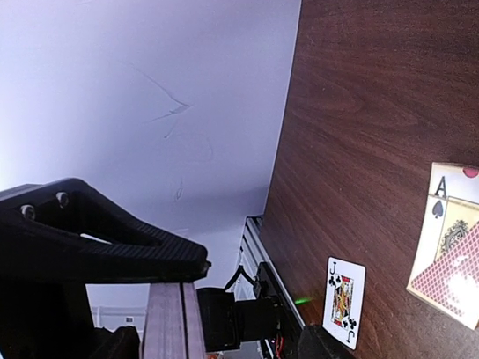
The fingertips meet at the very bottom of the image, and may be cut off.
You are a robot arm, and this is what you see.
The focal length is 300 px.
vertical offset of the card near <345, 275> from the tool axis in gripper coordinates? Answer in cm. 11.1 centimeters down
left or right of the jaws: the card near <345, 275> right
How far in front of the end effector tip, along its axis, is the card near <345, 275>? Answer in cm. approximately 15.3 centimeters
